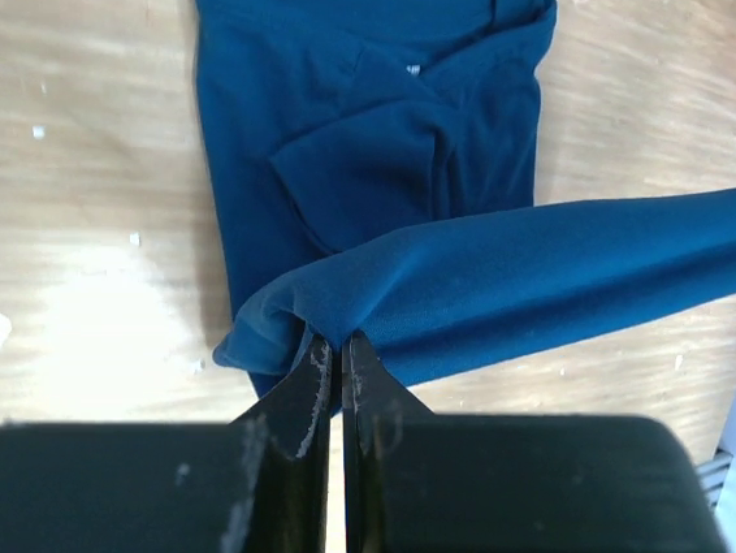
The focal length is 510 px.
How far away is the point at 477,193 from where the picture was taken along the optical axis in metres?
0.33

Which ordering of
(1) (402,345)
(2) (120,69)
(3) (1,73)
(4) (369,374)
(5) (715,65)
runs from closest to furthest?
(4) (369,374) < (1) (402,345) < (3) (1,73) < (2) (120,69) < (5) (715,65)

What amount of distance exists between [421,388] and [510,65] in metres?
0.22

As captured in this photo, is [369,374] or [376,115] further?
[376,115]

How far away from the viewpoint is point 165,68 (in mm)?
226

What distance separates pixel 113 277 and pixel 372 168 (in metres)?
0.15

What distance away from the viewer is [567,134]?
0.37 meters

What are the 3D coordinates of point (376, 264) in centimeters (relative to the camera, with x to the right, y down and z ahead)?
(0.3, -0.4, 16.3)

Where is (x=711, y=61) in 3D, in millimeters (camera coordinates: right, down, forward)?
(286, -178, 428)

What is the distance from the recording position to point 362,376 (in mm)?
104

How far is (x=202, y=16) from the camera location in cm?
22.6

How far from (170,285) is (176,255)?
0.051 ft

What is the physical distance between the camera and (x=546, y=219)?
202 mm

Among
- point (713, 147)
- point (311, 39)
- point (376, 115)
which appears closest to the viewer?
point (311, 39)

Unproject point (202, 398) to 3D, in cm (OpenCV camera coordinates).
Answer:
(-9.2, 6.8, 27.9)

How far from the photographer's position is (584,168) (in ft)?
1.26

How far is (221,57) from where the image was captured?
0.24 metres

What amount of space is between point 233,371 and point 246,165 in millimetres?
114

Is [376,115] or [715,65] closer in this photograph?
[376,115]

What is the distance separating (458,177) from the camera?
320 millimetres

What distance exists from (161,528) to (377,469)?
0.061 feet

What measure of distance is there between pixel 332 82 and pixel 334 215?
0.230 ft

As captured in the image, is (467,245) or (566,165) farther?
(566,165)
